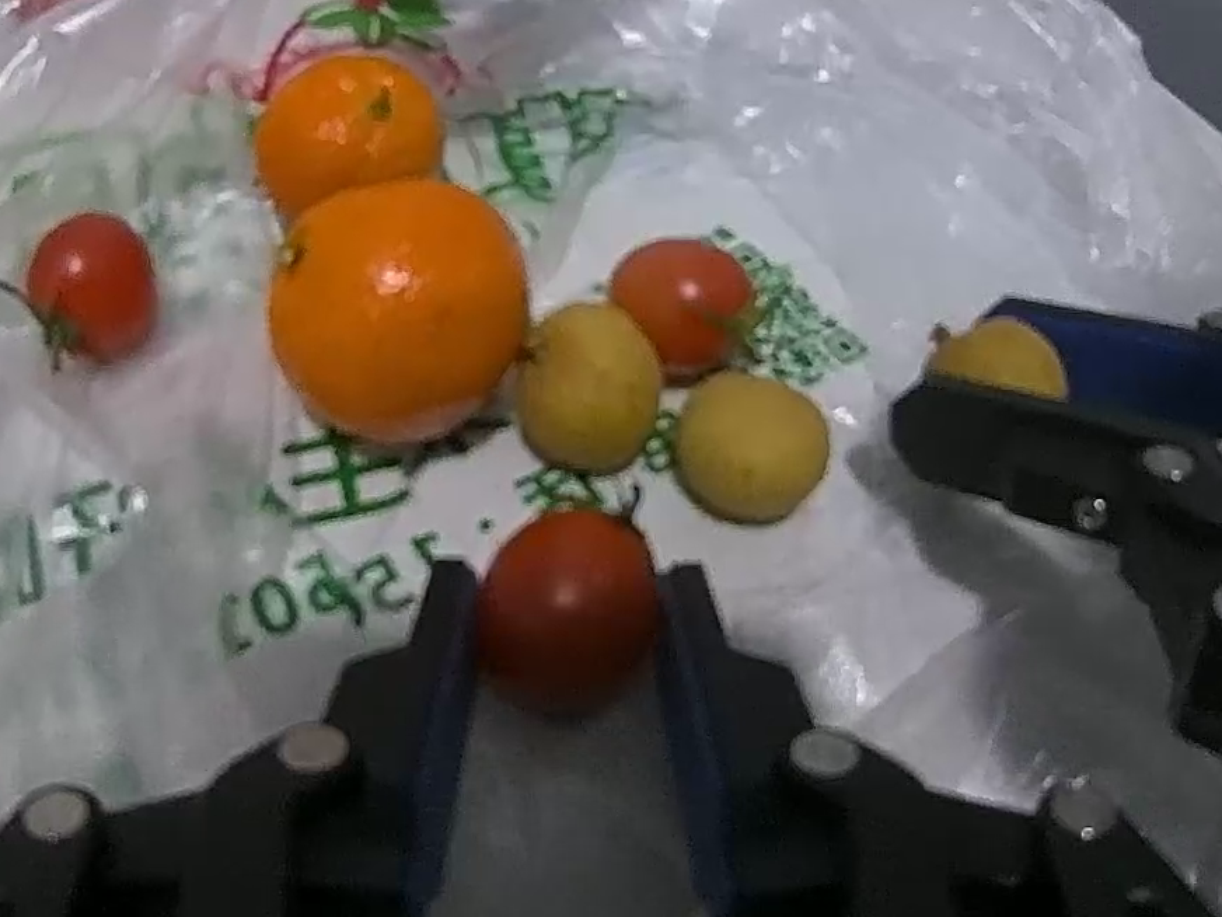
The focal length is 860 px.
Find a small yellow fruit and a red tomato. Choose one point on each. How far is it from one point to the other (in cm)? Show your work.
Small yellow fruit: pixel (749, 435), depth ≈ 13.3 cm
Red tomato: pixel (94, 296), depth ≈ 14.1 cm
Gap across the image ≈ 11.8 cm
Depth gap = 14.1 - 13.3 = 0.8 cm
Straight-line distance = sqrt(gap across the image^2 + depth gap^2) = sqrt(11.8^2 + 0.8^2) = 11.8 cm
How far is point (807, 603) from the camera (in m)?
0.136
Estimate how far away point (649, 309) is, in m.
0.150
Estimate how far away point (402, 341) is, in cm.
12.6
